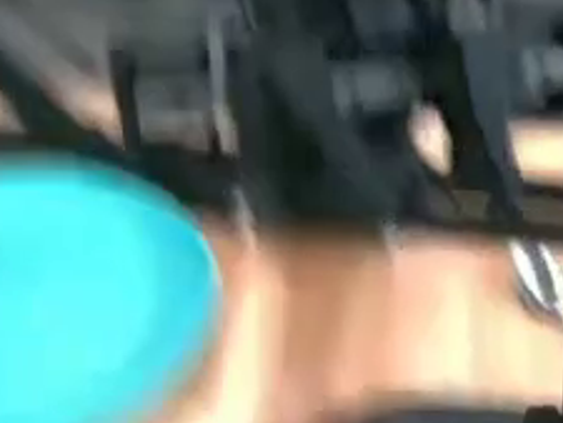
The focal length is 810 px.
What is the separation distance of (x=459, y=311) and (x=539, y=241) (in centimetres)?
10.2

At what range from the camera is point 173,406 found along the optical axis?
479 mm

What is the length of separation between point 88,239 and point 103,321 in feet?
0.24

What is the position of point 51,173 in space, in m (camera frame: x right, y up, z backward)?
(-0.147, 0.023, -0.606)

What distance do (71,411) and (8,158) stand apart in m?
0.24

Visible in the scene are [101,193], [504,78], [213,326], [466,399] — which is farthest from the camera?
[101,193]

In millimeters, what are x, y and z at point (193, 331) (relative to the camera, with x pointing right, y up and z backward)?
(-47, -69, -485)

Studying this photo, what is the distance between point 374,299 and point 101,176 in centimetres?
20.5

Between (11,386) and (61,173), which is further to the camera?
(61,173)

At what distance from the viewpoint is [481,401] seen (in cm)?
45.7

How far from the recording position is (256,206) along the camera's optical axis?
61.6 centimetres

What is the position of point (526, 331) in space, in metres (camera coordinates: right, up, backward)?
(0.161, -0.078, -0.518)

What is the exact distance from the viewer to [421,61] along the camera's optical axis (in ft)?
1.10

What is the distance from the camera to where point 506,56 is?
0.32m

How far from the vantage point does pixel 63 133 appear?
616 mm

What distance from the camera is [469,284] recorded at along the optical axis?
0.56m

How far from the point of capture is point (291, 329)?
1.730 feet

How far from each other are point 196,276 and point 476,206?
0.733ft

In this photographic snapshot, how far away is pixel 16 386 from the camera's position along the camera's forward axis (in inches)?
19.40

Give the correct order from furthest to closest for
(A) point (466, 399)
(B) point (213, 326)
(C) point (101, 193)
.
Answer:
(C) point (101, 193), (B) point (213, 326), (A) point (466, 399)

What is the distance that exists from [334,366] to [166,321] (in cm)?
10.2

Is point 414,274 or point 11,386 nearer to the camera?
point 11,386
